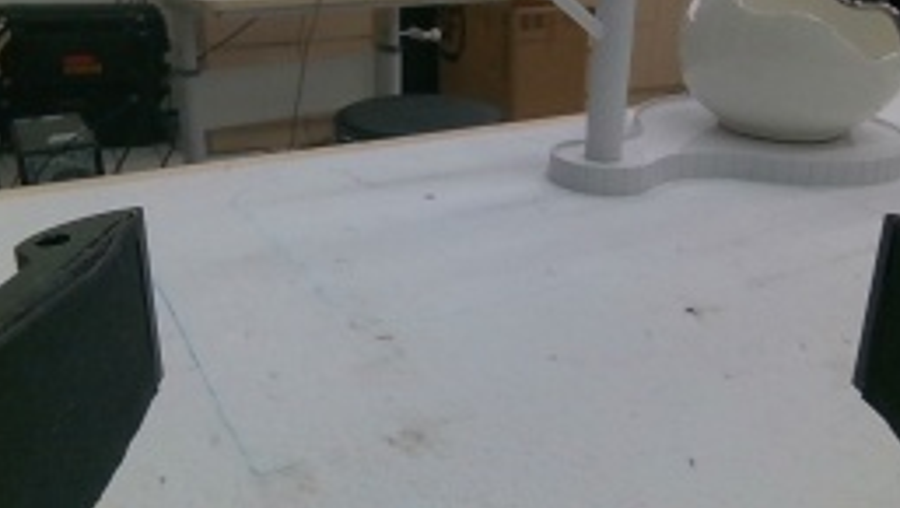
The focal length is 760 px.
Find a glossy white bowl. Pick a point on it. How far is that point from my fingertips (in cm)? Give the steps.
Where the fingertips would meet: at (495, 253), depth ≈ 11.4 cm
Glossy white bowl: at (800, 54), depth ≈ 41.7 cm
Ahead = object depth - fingertip depth = 41.7 - 11.4 = 30.3 cm
Right of the fingertips ≈ 19.4 cm
Down from the fingertips ≈ -9.0 cm
Distance = √(ahead² + right² + down²) = √(30.3² + 19.4² + (-9.0)²) = 37.1 cm
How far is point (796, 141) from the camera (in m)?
0.458
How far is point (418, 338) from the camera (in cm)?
26.6
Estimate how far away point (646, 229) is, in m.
0.363
